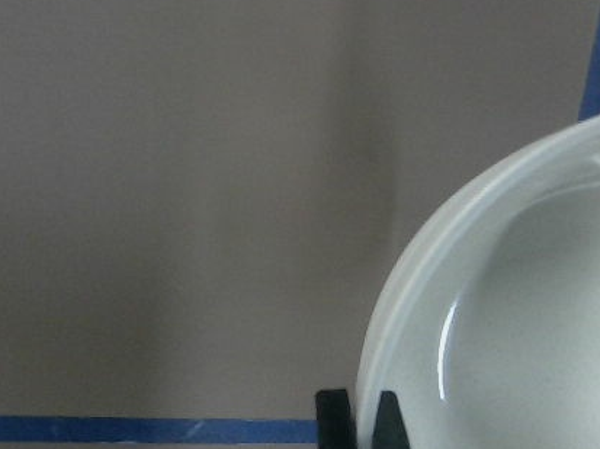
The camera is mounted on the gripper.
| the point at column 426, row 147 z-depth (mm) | 267 |
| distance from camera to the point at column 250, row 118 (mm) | 250 |
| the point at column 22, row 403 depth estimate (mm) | 259 |
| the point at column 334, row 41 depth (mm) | 248 |
